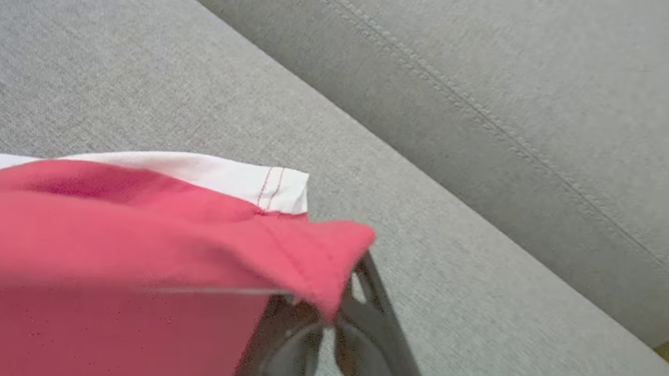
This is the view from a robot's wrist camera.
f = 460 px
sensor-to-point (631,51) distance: 39.8 centimeters
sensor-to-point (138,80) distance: 21.3 centimeters
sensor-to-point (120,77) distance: 21.0 centimeters
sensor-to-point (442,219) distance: 25.0 centimeters
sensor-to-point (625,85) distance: 37.9 centimeters
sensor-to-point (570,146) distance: 35.0 centimeters
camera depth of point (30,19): 20.6 centimeters
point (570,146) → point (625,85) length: 8.3 centimeters
